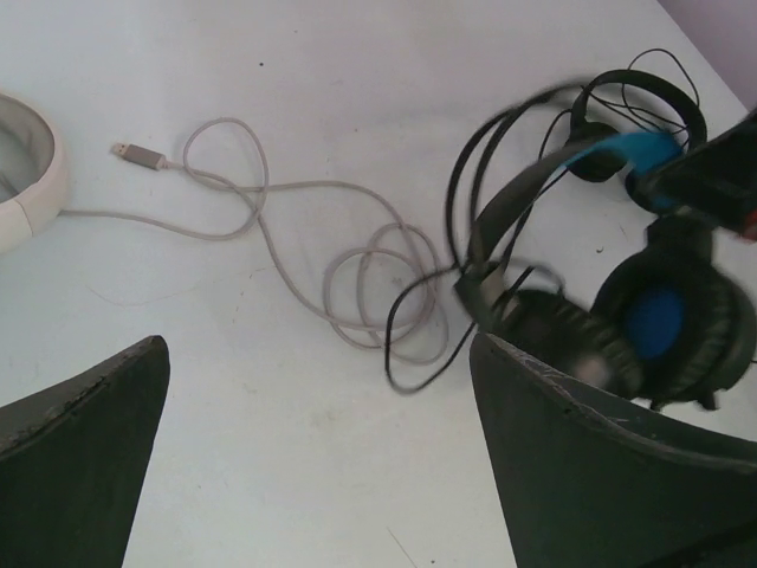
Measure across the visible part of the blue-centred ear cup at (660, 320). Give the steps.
Real span ≈ 9.1 cm
Opposite edges: (606, 282), (718, 361)
Span in pixels = √((718 − 606)² + (361 − 282)²) = 137 px
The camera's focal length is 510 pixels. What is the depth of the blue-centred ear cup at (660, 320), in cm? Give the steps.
Depth = focal length × real span / span in pixels = 510 × 9.1 / 137 = 33.9 cm
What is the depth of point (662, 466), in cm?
6.4
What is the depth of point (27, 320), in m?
0.408
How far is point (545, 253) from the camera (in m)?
0.532
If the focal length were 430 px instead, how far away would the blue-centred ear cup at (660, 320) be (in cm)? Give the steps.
Depth = focal length × real span / span in pixels = 430 × 9.1 / 137 = 28.6 cm
